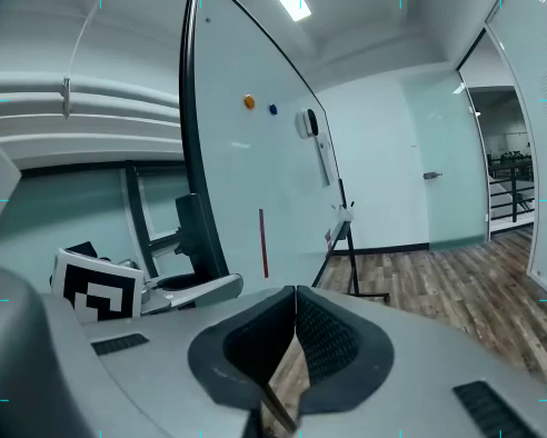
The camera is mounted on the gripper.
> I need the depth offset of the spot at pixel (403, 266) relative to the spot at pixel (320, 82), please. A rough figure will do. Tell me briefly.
Just about -38 centimetres.
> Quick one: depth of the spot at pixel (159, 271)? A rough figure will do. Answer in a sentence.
I'd say 170 centimetres.
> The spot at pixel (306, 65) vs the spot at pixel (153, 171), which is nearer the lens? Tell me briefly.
The spot at pixel (153, 171), I think.
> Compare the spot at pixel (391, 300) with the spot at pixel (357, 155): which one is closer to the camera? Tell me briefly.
the spot at pixel (391, 300)
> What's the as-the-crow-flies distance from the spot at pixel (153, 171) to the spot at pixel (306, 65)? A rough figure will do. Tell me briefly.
approx 275 centimetres
